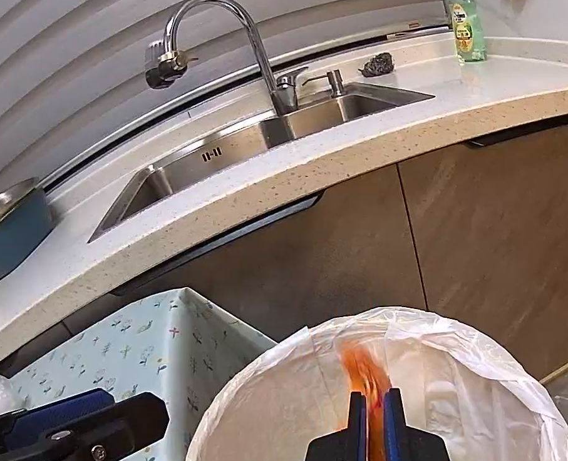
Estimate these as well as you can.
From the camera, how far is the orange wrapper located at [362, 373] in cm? I'd estimate 12.3 centimeters.
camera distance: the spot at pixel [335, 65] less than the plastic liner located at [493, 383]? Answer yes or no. No.
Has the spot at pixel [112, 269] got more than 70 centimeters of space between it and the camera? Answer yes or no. No.
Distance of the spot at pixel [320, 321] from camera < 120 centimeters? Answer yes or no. Yes.
